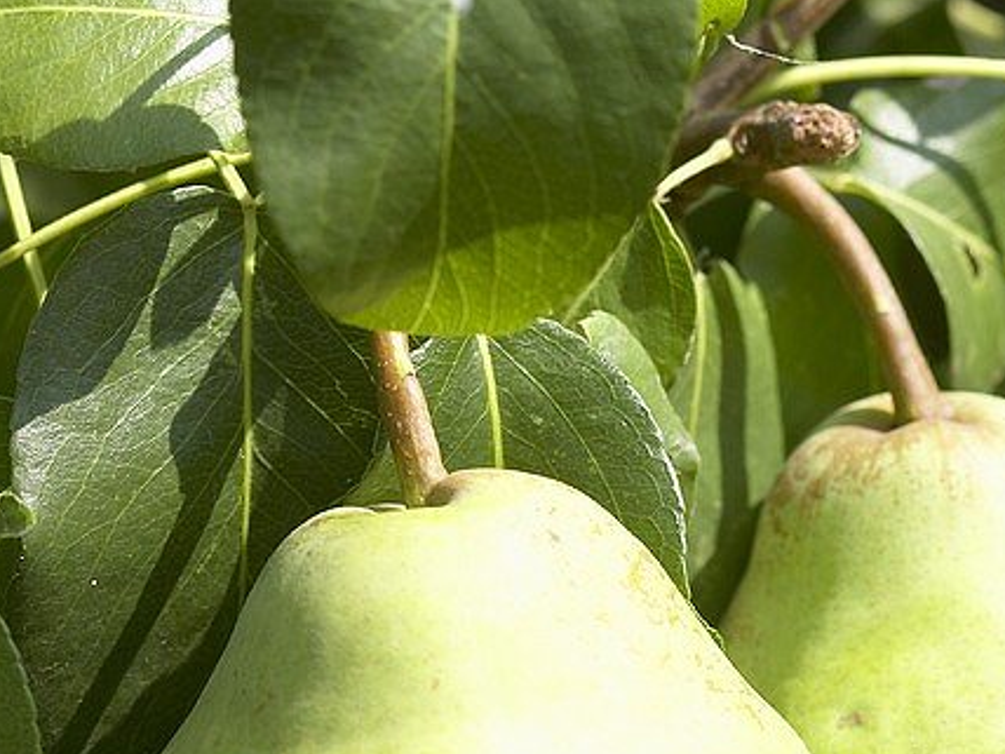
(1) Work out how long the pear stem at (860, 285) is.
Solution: 0.034 m.
